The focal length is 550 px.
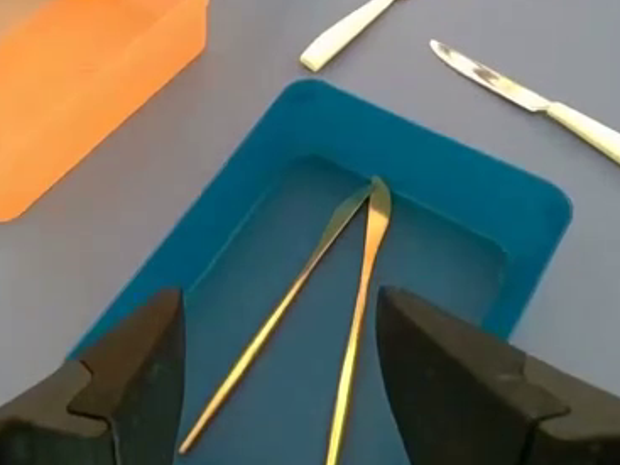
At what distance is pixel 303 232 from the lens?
0.392m

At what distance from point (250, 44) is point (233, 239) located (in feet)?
0.639

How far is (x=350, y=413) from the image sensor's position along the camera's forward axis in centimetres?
33.7

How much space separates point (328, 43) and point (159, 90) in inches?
5.85

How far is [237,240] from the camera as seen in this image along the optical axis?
15.19 inches

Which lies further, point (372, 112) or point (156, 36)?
point (156, 36)

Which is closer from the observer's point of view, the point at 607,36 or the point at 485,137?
the point at 485,137

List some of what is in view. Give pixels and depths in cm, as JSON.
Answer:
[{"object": "blue tray", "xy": [500, 215], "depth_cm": 37.3}]

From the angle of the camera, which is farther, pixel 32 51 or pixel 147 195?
pixel 32 51

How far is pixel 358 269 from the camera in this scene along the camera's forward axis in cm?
38.0

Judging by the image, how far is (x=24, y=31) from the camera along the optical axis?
1.571 ft

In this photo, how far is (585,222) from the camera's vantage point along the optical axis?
405mm

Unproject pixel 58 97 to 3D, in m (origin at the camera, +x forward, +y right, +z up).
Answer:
(0.445, -0.218, 0.118)

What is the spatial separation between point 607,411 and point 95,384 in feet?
0.192

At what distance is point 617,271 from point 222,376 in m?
0.266

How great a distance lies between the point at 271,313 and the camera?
1.190ft

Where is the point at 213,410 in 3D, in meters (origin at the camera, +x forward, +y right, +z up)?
(0.332, -0.060, -0.109)

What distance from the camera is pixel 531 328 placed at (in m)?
0.369
